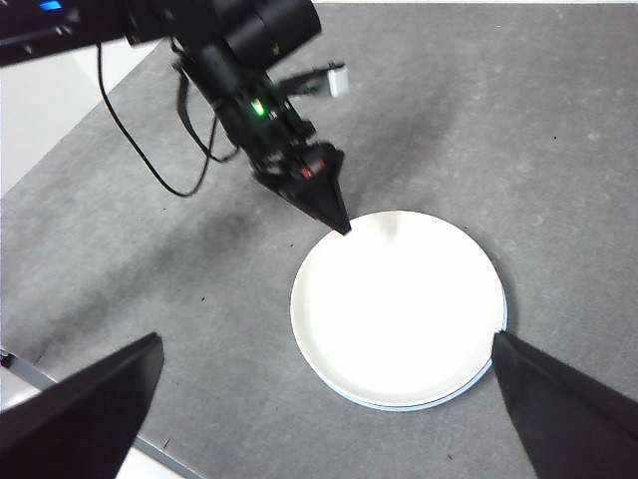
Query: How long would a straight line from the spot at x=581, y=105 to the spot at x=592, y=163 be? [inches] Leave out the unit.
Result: 3.9
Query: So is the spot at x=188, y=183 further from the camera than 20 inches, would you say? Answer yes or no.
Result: Yes
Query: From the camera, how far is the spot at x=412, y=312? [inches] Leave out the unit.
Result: 17.6
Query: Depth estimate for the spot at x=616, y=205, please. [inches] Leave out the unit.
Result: 18.4
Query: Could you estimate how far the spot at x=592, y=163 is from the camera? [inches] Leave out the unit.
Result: 19.9
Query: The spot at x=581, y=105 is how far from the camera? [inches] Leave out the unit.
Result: 22.0
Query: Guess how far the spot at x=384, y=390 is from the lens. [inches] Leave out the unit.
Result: 16.0
